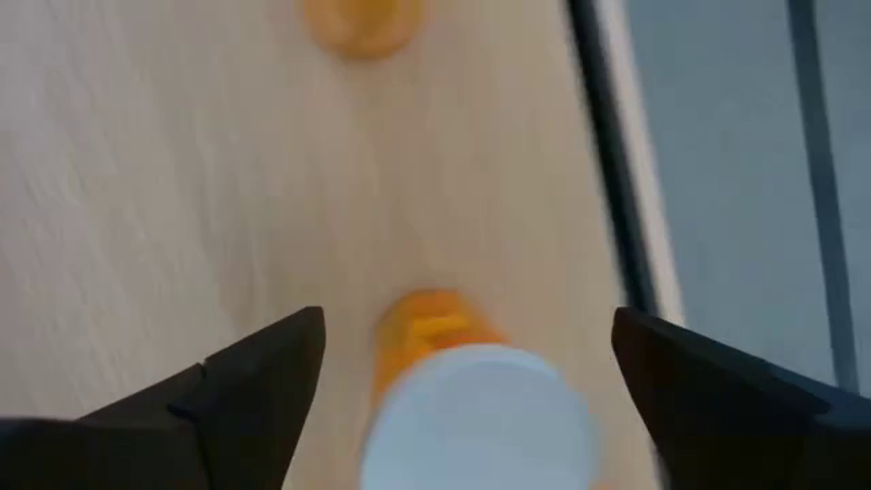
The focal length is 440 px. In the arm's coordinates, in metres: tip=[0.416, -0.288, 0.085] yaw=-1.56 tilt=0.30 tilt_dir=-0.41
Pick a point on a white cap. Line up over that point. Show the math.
White cap: pixel (482, 428)
Spot straight below the gripper: (474, 322)
Offset right in the picture: about -0.005 m
Offset up in the picture: about -0.013 m
Picture right, in the arm's axes = (cos(yaw), sin(yaw)) = (cos(-1.56), sin(-1.56)) = (0.011, -1.000)
Picture up, in the arm's axes = (-sin(yaw), cos(yaw)) = (1.000, 0.011)
Move = offset right * picture right + offset up * picture up = -0.005 * (0.011, -1.000) + (-0.013) * (1.000, 0.011) = (-0.013, 0.005) m
New position = tip + move = (0.416, -0.288) + (-0.013, 0.005) = (0.403, -0.283) m
Length of the move = sqrt((-0.013)^2 + 0.005^2) = 0.014 m
Lined up before the move (within 0.02 m)? 0.014 < 0.02, so yes
